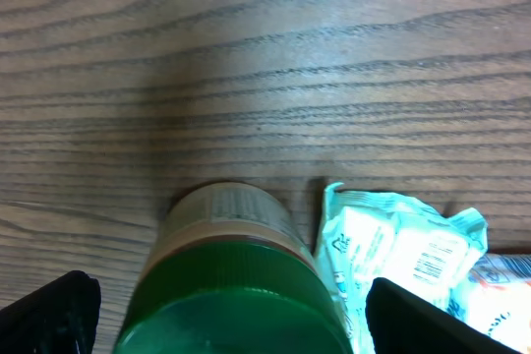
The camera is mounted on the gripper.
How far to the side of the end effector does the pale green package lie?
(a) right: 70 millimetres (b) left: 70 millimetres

a

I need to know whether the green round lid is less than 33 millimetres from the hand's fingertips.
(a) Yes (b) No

a

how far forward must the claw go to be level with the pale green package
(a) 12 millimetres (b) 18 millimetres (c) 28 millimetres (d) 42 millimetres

d

